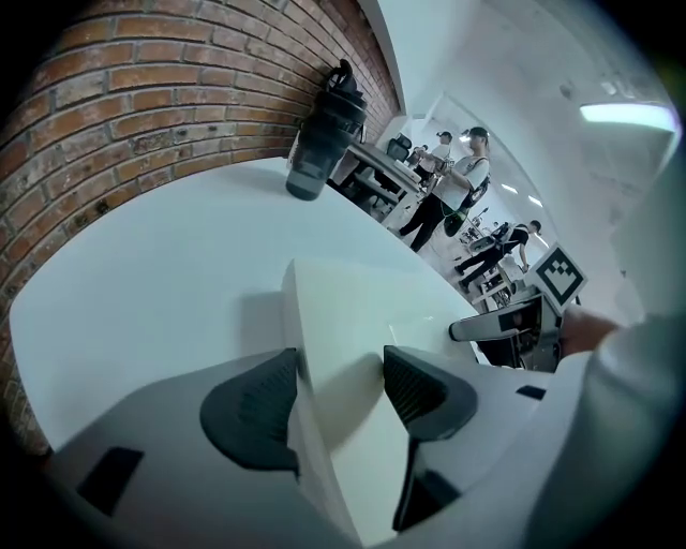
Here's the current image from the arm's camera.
From the viewpoint of this photo, the spot at (328, 267) is one hundred seventeen millimetres away.
In the depth comparison of the spot at (389, 167) and the bottle @ (321, 133), the closer one is the bottle @ (321, 133).
The actual distance between the spot at (489, 326) and the bottle @ (321, 133) is close to three hundred thirty-six millimetres.
The spot at (237, 262) has a depth from the camera of one hundred sixty-seven millimetres.
Measured from the camera, the spot at (278, 187) is two hundred eighty millimetres away.
The spot at (404, 171) sits one thousand four hundred fifty-six millimetres from the camera.
